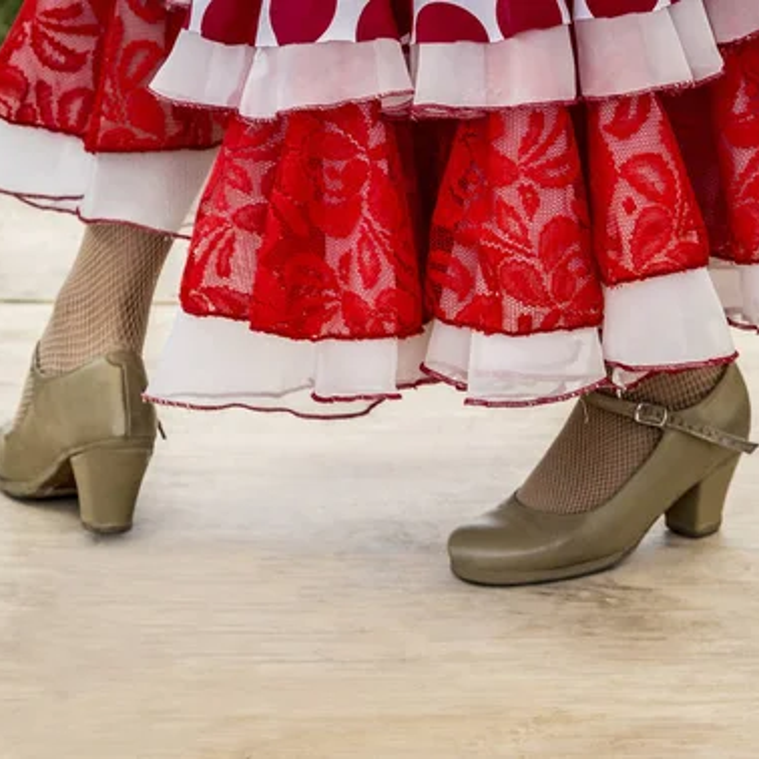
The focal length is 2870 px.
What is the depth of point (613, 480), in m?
1.993
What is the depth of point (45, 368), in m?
2.072
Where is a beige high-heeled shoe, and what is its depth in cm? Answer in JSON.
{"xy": [633, 507], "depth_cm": 199.2}
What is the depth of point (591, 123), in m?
1.825
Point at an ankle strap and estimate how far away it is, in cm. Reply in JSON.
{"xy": [669, 422], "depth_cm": 198.7}
